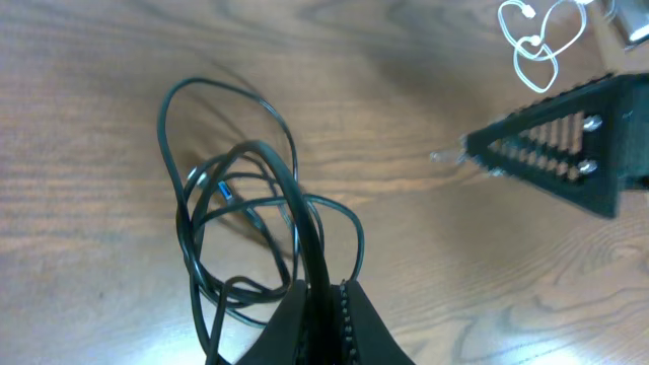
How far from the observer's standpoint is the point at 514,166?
18.3cm

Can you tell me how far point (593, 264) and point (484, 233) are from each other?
0.854ft

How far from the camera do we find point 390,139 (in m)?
0.433

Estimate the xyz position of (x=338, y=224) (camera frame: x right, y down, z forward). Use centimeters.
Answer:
(1.3, 4.8, 38.0)

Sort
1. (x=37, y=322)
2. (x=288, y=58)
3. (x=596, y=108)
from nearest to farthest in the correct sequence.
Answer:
(x=596, y=108) < (x=37, y=322) < (x=288, y=58)

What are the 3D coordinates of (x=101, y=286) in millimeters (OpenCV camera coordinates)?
(-193, 89, 279)

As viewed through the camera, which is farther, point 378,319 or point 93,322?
point 93,322

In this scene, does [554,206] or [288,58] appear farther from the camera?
[554,206]

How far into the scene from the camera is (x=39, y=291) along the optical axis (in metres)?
0.262

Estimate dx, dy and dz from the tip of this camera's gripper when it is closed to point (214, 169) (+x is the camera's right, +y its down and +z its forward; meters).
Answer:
(-0.109, -0.046, 0.226)

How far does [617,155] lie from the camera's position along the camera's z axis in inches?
5.92

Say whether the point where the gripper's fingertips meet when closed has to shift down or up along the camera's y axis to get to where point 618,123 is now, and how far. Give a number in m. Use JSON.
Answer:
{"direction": "up", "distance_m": 0.061}

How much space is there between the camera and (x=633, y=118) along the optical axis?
146mm

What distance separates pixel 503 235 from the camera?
0.484 metres

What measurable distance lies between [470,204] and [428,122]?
131mm

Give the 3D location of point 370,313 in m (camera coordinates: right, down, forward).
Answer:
(0.010, 0.029, 0.073)

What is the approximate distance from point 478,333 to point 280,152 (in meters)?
0.349

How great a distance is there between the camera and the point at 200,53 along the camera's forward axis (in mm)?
351

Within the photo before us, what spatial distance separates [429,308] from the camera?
0.409m

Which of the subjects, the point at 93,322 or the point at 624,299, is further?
the point at 624,299

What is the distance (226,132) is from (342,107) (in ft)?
0.478

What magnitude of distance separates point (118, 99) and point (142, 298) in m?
0.186

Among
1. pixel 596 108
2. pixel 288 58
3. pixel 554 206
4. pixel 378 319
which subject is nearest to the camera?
pixel 378 319

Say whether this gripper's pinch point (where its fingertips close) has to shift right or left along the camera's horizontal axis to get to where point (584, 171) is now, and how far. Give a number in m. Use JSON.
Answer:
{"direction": "right", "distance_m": 0.128}

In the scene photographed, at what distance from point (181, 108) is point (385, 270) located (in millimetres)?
289

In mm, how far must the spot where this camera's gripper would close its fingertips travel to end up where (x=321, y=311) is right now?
15

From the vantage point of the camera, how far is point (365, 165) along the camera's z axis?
40.9cm
